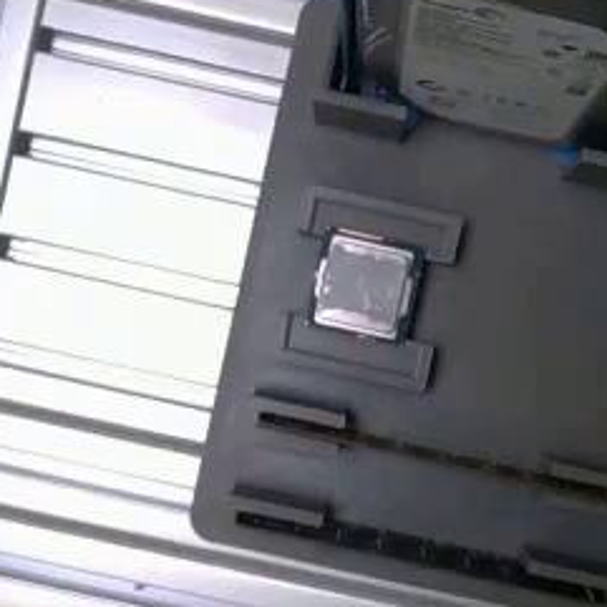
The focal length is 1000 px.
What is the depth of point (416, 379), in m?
0.360
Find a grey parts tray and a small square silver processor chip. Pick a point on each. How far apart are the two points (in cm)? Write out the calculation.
Grey parts tray: pixel (530, 449), depth ≈ 37.0 cm
Small square silver processor chip: pixel (366, 278), depth ≈ 35.6 cm
Offset across the image ≈ 8.7 cm
Depth offset = 37.0 − 35.6 = 1.4 cm
Total distance = √(offset across the image² + depth offset²) = √(8.7² + 1.4²) = 8.8 cm
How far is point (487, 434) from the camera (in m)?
0.370
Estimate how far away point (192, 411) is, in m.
0.376
